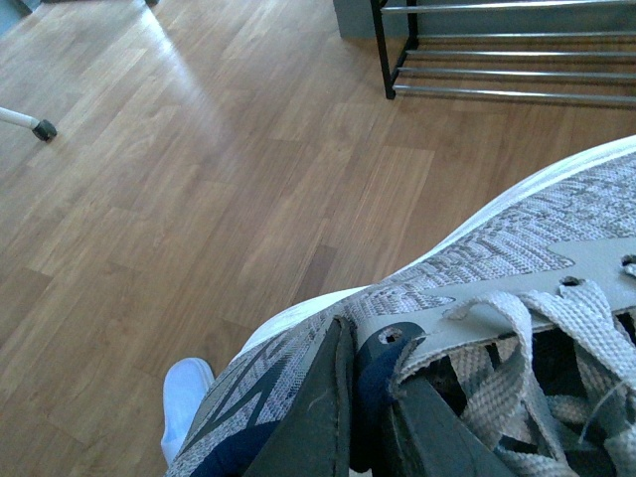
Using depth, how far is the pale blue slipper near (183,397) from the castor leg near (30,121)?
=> Roughly 107.8 centimeters.
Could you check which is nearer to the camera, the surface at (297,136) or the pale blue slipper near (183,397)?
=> The pale blue slipper near (183,397).
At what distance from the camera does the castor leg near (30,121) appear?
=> Roughly 118.0 centimeters.
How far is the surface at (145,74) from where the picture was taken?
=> Roughly 126.7 centimeters.
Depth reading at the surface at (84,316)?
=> Roughly 77.3 centimeters.
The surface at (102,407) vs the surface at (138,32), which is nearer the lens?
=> The surface at (102,407).
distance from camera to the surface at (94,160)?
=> Roughly 108.0 centimeters.
